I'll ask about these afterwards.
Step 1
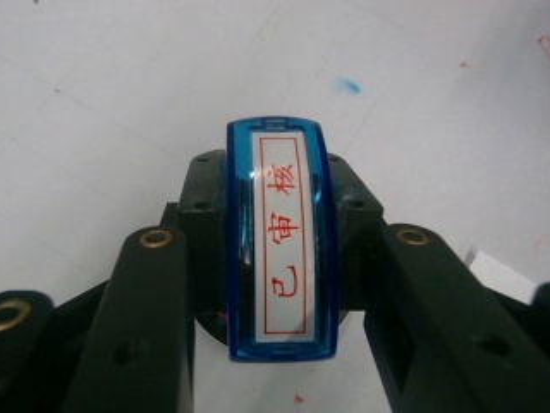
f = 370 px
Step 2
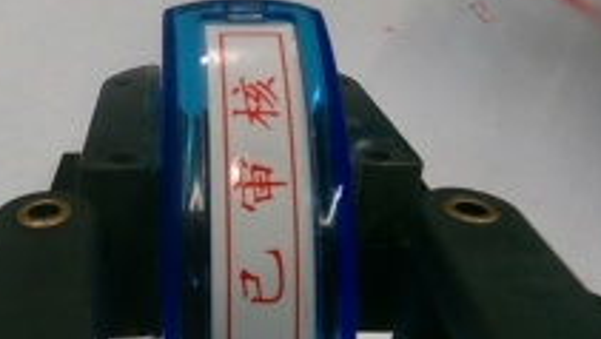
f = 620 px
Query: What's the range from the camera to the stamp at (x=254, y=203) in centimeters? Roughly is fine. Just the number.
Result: 8
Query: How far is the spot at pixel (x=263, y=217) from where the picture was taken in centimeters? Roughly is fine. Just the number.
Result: 8
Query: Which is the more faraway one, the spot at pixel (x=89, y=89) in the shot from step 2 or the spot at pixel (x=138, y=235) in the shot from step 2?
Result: spot at pixel (x=89, y=89) in the shot from step 2
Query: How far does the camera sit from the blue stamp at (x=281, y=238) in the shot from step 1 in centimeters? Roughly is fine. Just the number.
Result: 9
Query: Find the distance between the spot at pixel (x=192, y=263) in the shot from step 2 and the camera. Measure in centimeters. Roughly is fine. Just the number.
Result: 8
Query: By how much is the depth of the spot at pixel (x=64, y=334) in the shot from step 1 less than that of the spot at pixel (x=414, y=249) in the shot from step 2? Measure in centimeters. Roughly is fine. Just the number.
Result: 2
